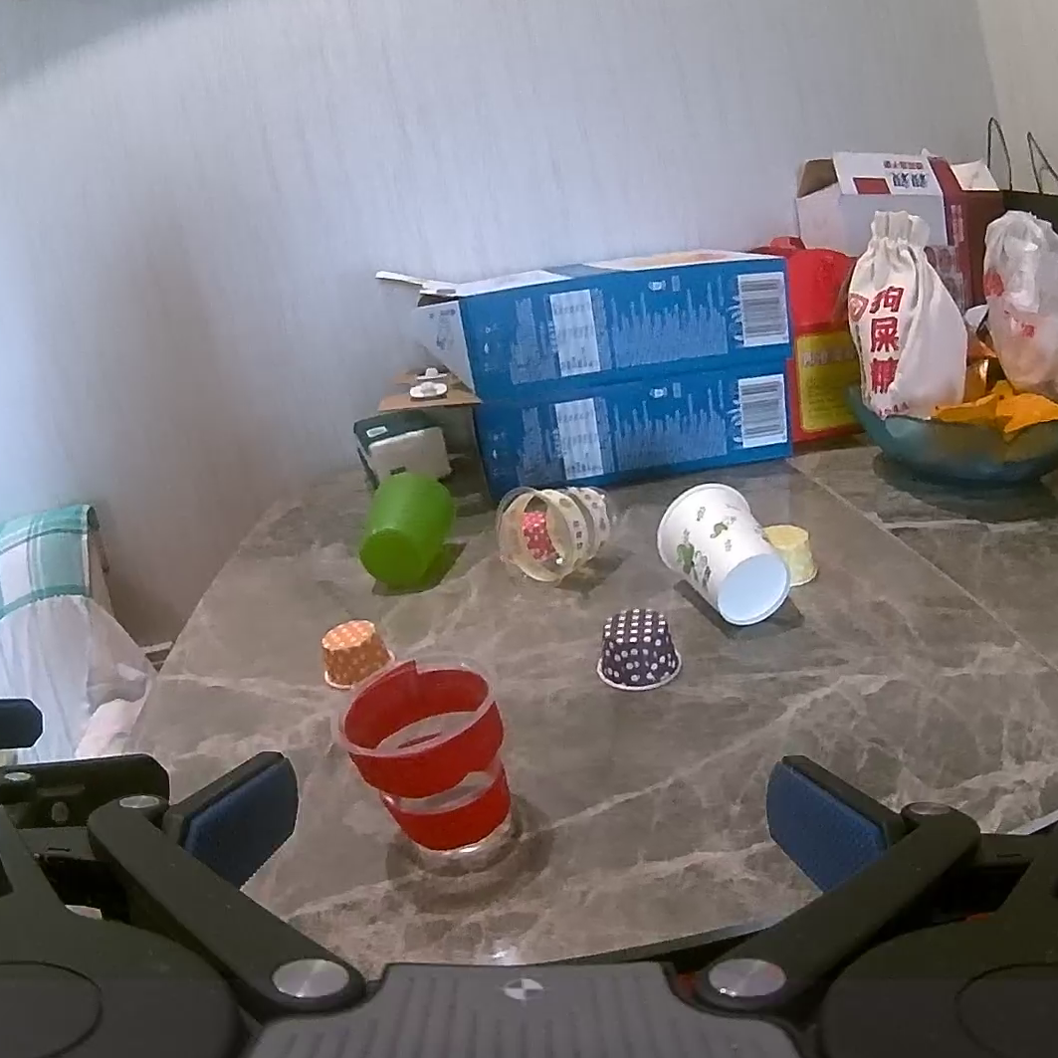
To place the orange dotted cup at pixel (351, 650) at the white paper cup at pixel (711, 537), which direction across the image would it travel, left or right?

Right

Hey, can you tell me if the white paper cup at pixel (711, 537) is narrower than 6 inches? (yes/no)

Yes

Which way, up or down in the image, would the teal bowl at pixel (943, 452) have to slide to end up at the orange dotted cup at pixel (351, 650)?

Down

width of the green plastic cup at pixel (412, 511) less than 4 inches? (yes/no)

Yes

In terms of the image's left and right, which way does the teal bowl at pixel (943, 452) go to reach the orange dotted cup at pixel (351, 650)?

Left

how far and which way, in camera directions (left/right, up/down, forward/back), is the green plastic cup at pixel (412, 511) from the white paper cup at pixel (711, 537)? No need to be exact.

8 inches left; 1 inch up; 5 inches forward

